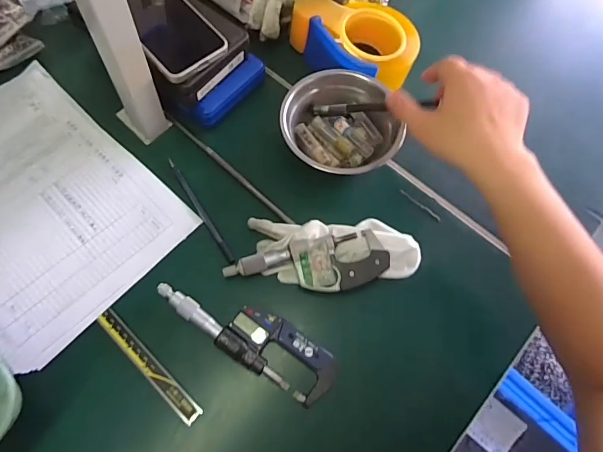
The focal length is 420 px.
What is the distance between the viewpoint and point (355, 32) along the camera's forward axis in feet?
1.67

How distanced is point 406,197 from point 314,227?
0.12m

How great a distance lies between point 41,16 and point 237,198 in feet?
1.16

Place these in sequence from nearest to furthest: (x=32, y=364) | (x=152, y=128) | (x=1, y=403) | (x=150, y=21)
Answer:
1. (x=1, y=403)
2. (x=32, y=364)
3. (x=152, y=128)
4. (x=150, y=21)

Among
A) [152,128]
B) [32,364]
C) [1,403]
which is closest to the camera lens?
[1,403]

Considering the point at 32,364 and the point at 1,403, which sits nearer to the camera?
the point at 1,403

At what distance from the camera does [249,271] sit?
1.345ft

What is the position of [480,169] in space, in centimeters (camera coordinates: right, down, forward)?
(13.9, -4.4, 34.5)

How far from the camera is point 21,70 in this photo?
47.9cm

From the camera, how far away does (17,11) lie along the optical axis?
1.521ft

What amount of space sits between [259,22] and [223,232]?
10.72 inches

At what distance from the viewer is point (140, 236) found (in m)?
0.42

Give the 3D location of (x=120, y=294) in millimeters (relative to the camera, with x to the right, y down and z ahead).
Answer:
(-180, 68, 400)

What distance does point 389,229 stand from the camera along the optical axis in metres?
0.43

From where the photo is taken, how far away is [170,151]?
1.534 ft

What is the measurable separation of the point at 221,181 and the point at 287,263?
0.12m

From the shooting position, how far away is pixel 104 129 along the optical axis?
46.7 centimetres

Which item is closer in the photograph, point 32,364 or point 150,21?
point 32,364

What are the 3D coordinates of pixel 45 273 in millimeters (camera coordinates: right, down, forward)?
(-249, 46, 386)

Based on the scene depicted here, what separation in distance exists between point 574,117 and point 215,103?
1.428ft

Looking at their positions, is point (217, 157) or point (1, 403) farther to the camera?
point (217, 157)

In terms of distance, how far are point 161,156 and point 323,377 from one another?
0.956ft

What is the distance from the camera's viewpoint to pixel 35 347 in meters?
0.36
